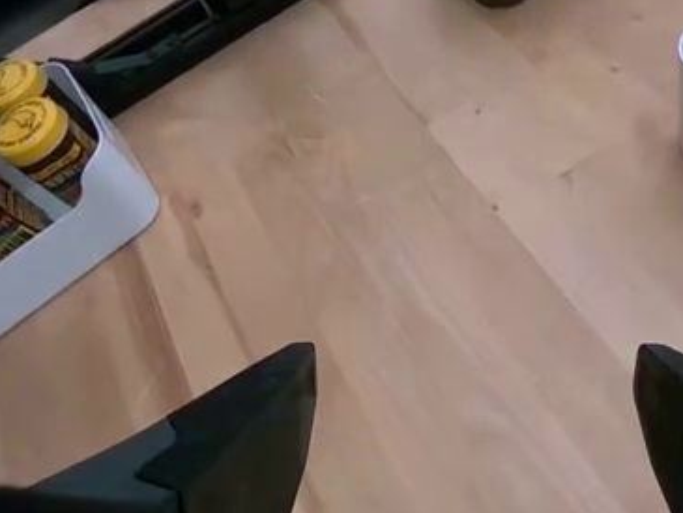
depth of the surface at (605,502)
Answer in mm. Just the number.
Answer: 295
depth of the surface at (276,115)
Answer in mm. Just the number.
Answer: 512
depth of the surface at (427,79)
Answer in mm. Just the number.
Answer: 471
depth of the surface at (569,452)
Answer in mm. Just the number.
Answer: 313
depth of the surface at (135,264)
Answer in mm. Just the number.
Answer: 489
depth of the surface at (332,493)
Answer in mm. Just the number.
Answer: 351
